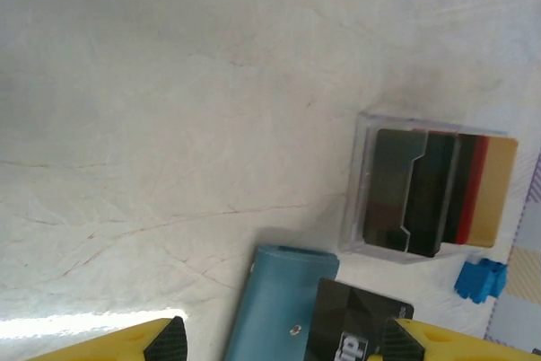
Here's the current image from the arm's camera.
> Which side of the blue block at x=481, y=279, left or right as the camera sees it, would you poke so that it slides closer to the dark card at x=350, y=314?
A. right
B. left
A
> Which piece, right or left, would the blue block at x=481, y=279 land in if the picture were sliced top to bottom at a point between the blue block at x=481, y=279 and the dark card at x=350, y=314?
A. left
B. right
B
> Suppose a radar at the camera lens pinged once. Would the echo off the blue block at x=481, y=279 arrive after the echo off the dark card at x=350, y=314?
A. yes
B. no
A
